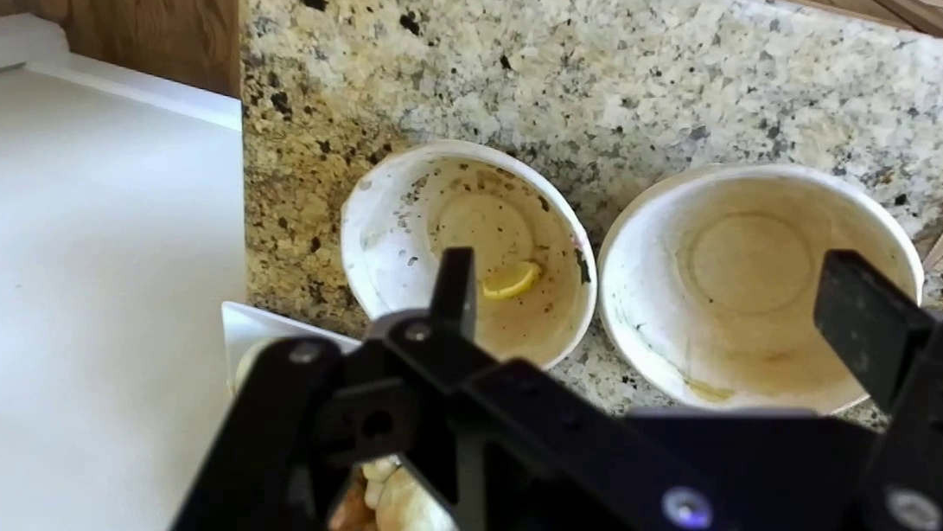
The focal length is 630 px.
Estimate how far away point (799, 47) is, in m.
0.41
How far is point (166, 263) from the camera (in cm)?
107.5
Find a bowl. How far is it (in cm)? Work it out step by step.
Location: (448, 195)
Endpoints: (343, 206), (596, 285)
Apparent size = √((596 - 343)² + (285 - 206)²) = 265 px
Physical size ≈ 19.9 cm
Depth = focal length × physical size / apparent size = 630 × 19.9 / 265 = 47.3 cm
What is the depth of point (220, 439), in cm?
8.7
